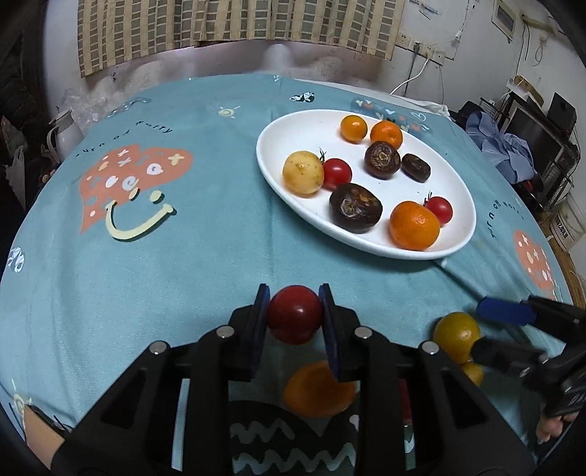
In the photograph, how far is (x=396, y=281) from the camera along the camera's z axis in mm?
167

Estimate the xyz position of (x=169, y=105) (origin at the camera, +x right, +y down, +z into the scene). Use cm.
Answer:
(-23.6, -24.4, 33.0)

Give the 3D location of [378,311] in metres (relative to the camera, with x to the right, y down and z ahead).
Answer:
(0.062, 0.057, 0.150)

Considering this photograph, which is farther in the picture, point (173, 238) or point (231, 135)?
point (231, 135)

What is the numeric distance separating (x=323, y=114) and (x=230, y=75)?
13.92 inches

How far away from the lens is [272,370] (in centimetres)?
11.9

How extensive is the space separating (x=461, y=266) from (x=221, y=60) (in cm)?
110.6

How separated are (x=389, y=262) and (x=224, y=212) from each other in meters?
0.147

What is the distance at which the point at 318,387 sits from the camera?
0.092 meters

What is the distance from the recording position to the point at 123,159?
205mm

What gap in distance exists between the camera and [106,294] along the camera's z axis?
0.122m

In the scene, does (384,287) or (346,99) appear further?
(346,99)

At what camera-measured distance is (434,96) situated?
3.065 ft

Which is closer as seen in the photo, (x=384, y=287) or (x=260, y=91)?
(x=384, y=287)

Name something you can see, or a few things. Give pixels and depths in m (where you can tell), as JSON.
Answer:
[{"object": "white oval plate", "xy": [278, 132], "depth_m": 0.244}, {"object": "red tomato", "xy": [294, 319], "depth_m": 0.100}, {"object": "orange fruit", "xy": [319, 388], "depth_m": 0.092}, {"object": "chair", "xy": [513, 147]}]

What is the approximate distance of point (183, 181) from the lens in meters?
0.196

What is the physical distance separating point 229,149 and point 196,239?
0.411ft

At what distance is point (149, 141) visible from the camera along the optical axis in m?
0.231
